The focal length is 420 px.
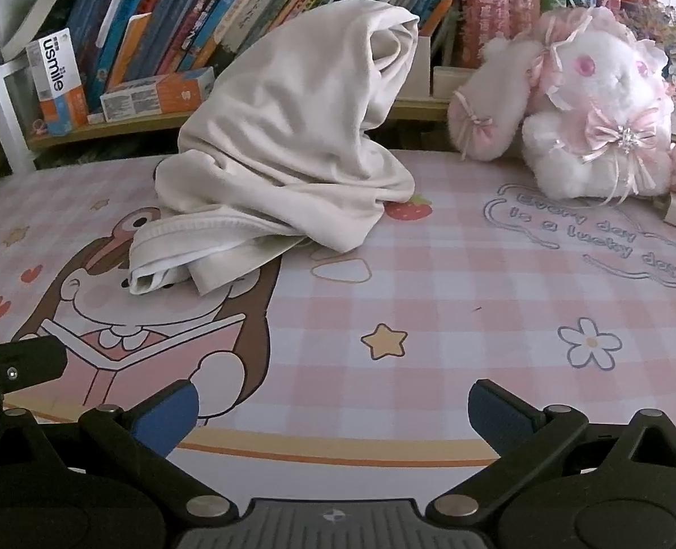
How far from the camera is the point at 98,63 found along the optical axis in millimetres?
461

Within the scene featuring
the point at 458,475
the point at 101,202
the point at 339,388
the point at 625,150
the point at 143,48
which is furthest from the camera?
the point at 143,48

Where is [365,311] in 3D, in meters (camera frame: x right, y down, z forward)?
(0.016, 0.022, 0.250)

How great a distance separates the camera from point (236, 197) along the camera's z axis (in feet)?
0.826

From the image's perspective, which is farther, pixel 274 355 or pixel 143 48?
pixel 143 48

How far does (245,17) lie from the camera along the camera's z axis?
0.428m

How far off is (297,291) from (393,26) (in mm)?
194

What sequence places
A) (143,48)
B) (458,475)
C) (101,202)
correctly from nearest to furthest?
(458,475)
(101,202)
(143,48)

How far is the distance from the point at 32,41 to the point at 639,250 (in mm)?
738

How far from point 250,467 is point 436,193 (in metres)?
0.260

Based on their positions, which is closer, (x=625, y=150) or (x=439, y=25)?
(x=625, y=150)

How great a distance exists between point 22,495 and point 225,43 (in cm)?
52.8

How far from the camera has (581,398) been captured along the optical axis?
192 mm

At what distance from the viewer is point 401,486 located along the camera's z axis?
0.168m

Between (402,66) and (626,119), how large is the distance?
0.654ft

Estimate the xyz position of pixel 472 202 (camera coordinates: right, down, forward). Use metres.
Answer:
(0.110, -0.060, 0.333)

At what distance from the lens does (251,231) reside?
263 mm

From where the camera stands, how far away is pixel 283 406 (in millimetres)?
204

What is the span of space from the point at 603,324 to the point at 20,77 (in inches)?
29.40

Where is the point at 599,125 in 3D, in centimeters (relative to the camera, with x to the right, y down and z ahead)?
(21.5, -12.4, 28.5)

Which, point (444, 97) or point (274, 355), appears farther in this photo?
point (444, 97)

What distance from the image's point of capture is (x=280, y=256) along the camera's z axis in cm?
29.2

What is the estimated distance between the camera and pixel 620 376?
19.8 centimetres
